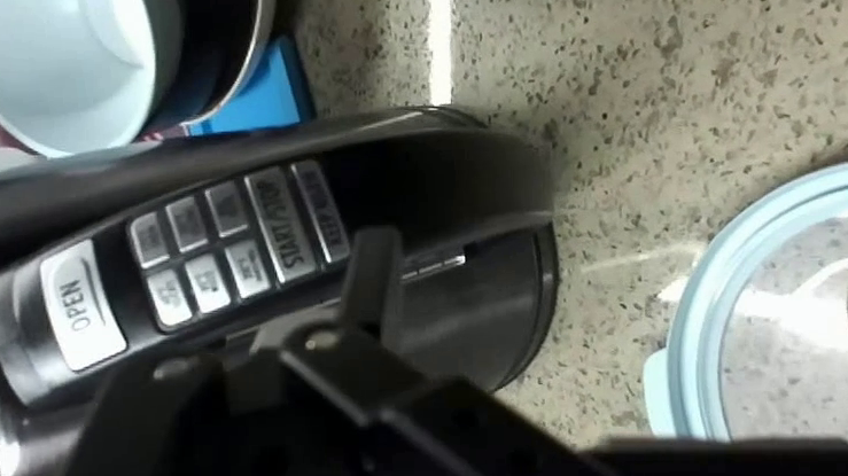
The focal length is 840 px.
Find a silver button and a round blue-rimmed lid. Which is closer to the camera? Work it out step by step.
Silver button: pixel (171, 306), depth ≈ 20.6 cm
Round blue-rimmed lid: pixel (762, 372), depth ≈ 33.8 cm
Depths: 20.6 < 33.8
Answer: silver button
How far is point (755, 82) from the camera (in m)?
0.328
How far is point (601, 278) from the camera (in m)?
0.382
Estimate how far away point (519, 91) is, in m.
0.398
